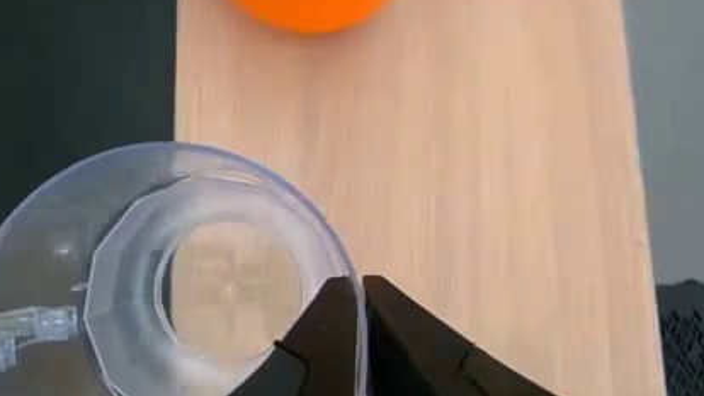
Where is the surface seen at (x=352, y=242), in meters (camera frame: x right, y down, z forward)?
(0.000, 0.017, 0.217)

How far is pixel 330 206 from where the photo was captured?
0.714 ft

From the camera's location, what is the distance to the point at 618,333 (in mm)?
234

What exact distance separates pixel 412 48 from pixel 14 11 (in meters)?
0.276

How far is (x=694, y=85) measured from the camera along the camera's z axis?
143.8cm

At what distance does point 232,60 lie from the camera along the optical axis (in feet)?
0.718

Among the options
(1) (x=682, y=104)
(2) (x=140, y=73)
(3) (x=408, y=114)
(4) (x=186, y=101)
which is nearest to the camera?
(4) (x=186, y=101)

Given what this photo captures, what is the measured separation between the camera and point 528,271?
0.231 meters

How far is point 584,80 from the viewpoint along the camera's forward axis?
25.2cm

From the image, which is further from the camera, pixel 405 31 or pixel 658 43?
pixel 658 43

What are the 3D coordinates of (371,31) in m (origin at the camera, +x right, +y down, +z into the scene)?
(0.008, -0.070, 0.235)

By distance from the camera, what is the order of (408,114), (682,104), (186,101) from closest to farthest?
(186,101), (408,114), (682,104)

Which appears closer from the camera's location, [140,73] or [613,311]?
[613,311]

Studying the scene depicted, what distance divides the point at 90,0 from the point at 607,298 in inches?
13.85

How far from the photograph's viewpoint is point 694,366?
2.336ft

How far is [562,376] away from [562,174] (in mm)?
83

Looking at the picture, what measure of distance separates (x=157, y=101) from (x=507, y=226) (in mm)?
240

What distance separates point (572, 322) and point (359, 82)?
5.13 inches

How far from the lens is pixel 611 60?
0.843 feet

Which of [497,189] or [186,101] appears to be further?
[497,189]

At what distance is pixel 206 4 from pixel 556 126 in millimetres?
156

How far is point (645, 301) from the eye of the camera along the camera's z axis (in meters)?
0.238

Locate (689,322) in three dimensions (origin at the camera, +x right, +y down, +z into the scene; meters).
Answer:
(0.418, 0.155, 0.722)
